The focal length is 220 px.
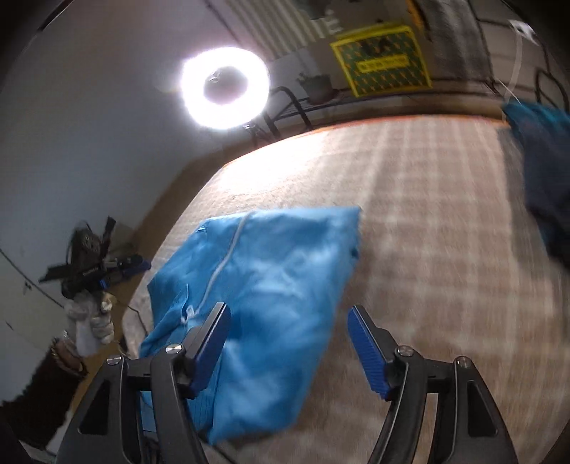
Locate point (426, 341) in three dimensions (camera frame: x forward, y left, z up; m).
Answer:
(0.135, -0.112, -0.075)

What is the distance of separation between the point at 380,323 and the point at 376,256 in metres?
0.068

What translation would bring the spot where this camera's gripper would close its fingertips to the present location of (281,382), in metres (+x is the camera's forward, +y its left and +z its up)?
(0.022, 0.004, -0.072)

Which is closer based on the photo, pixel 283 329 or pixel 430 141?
pixel 283 329

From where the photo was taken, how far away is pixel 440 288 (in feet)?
0.498

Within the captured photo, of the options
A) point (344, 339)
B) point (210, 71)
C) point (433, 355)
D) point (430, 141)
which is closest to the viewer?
point (433, 355)

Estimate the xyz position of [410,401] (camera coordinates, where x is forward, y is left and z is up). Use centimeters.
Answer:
(4.6, -3.8, -4.7)

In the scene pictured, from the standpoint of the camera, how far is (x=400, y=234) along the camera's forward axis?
203mm

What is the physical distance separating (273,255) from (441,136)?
0.299m

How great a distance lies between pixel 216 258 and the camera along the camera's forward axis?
0.291 m

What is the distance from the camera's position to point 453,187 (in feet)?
0.627

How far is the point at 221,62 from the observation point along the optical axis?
0.489 metres

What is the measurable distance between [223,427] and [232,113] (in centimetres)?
76.1

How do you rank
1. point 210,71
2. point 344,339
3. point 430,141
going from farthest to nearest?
point 210,71
point 430,141
point 344,339

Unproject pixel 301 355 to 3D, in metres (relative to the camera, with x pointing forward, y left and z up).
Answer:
(0.157, -0.013, -0.086)

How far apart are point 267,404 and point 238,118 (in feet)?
2.424

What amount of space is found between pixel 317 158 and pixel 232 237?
19.7 cm

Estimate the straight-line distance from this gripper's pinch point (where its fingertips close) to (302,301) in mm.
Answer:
58

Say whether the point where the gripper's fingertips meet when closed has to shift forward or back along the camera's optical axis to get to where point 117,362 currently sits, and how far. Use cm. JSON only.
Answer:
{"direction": "back", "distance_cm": 7.1}

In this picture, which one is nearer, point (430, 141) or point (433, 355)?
point (433, 355)

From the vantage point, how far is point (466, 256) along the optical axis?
150mm

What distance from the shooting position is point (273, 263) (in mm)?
232

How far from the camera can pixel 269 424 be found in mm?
136

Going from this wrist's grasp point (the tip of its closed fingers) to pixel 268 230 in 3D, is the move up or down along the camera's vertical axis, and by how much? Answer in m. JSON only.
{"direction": "up", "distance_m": 0.054}

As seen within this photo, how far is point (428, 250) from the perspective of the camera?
6.97 inches

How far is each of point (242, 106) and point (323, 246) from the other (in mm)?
620

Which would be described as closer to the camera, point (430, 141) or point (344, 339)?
point (344, 339)
